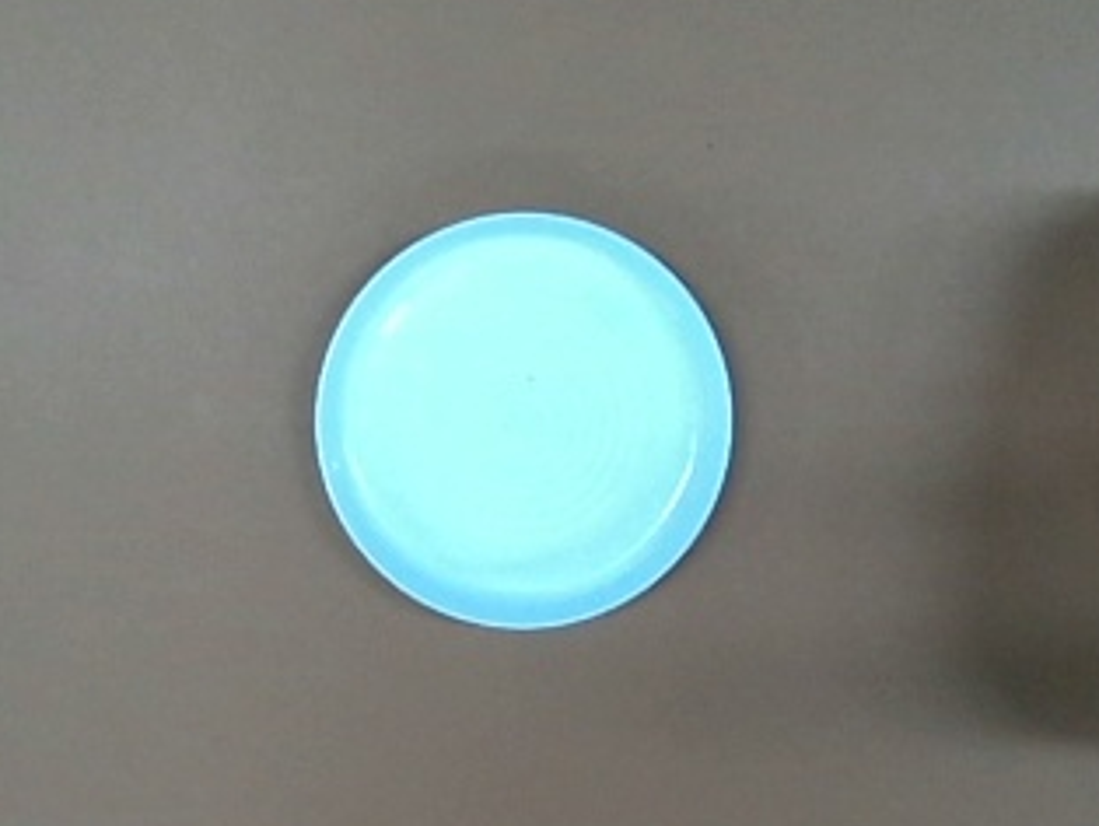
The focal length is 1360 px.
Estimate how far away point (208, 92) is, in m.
0.60
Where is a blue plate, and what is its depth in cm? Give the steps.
Location: (523, 393)
Endpoints: (316, 421), (729, 421)
Size in pixels = 729 - 316 = 413 px
True size ≈ 18.5 cm
Depth = focal length × true size / size in pixels = 1360 × 18.5 / 413 = 60.9 cm
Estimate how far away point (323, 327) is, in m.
0.62
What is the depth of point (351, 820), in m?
0.65
